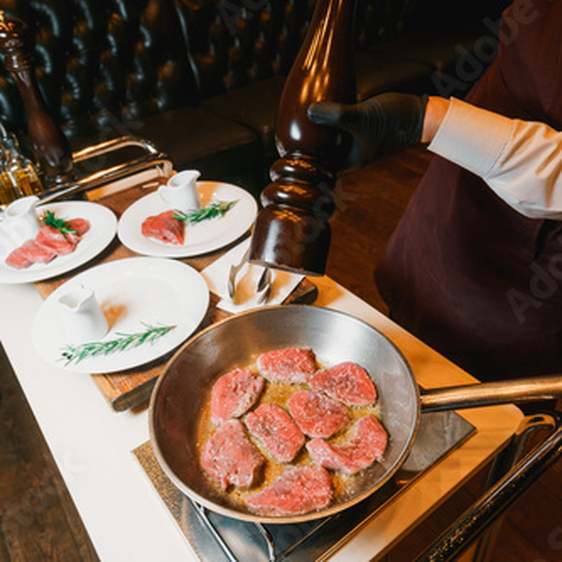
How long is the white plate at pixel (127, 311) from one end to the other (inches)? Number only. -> 11.1
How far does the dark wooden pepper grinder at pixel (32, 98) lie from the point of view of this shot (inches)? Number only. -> 43.0
